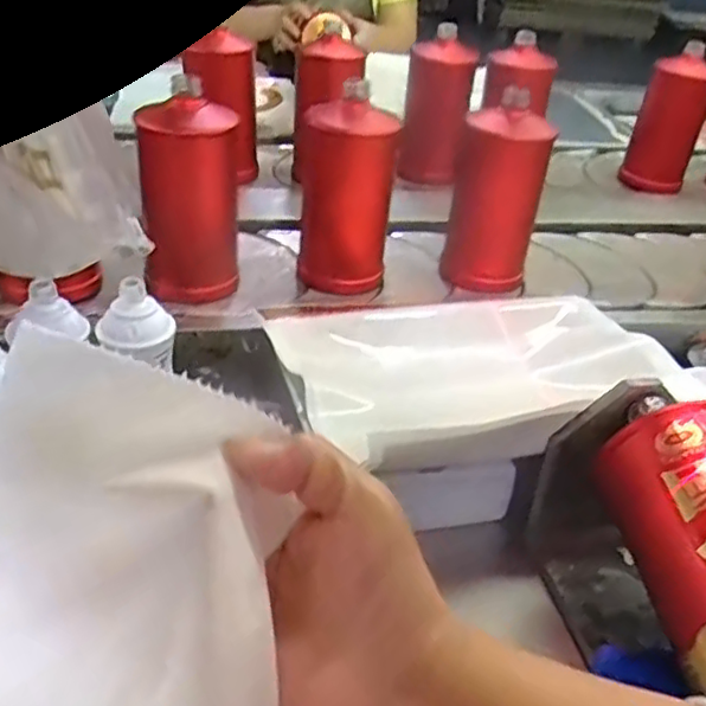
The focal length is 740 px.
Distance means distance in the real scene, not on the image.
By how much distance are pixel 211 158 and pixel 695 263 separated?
1.829 ft

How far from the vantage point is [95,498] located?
22.7 centimetres

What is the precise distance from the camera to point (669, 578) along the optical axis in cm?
36.4

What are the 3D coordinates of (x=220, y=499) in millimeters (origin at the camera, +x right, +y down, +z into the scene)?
(-43, 47, 239)

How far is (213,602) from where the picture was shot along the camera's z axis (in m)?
0.234

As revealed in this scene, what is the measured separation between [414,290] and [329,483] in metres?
0.521

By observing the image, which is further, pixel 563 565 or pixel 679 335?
pixel 679 335

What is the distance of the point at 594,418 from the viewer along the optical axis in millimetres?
443

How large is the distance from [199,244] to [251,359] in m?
0.117

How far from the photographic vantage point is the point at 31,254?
49.1 centimetres

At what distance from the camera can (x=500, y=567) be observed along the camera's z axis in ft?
1.684

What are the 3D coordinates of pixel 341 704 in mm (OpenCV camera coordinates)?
(-4, 115, 242)

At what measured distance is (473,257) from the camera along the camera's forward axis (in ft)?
2.508

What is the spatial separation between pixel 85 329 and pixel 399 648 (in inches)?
15.09

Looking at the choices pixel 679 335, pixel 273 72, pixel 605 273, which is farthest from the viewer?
pixel 273 72

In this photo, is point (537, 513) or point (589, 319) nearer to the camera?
point (537, 513)

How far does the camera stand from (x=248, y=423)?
0.251 m

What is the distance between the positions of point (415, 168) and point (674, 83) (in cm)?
38.5

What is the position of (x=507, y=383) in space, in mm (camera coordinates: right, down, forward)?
(122, 24, 582)

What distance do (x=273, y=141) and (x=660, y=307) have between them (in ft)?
1.921

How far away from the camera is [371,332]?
59.6 cm

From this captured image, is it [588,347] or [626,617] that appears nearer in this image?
[626,617]

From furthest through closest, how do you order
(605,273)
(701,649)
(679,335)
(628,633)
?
(605,273) → (679,335) → (628,633) → (701,649)
